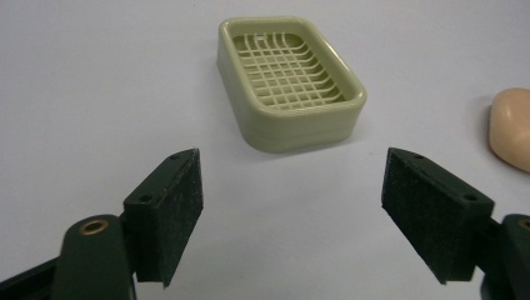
width of the soap dish: 9 centimeters
the soap bar z distance from camera: 20 centimeters
the soap dish distance from viewpoint: 21 centimeters
